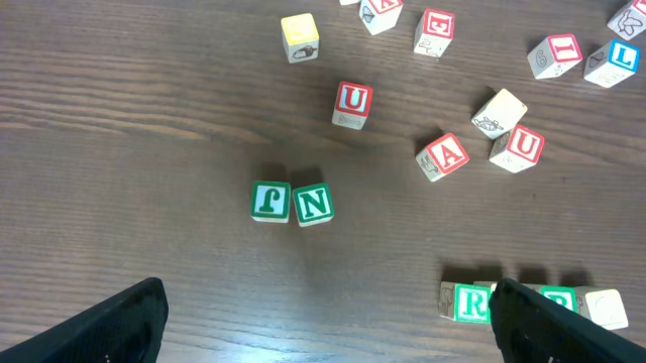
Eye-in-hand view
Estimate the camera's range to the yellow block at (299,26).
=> 303 mm
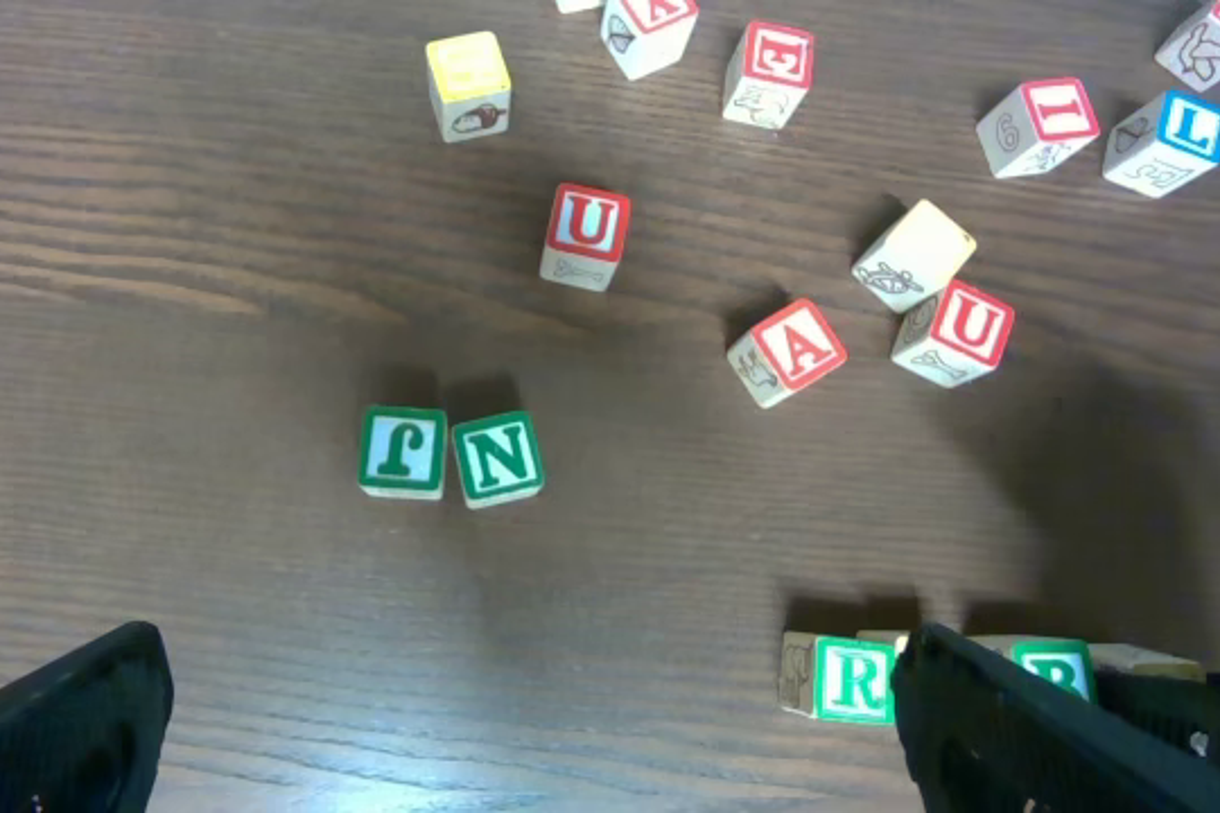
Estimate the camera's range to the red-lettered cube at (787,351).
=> 286 mm
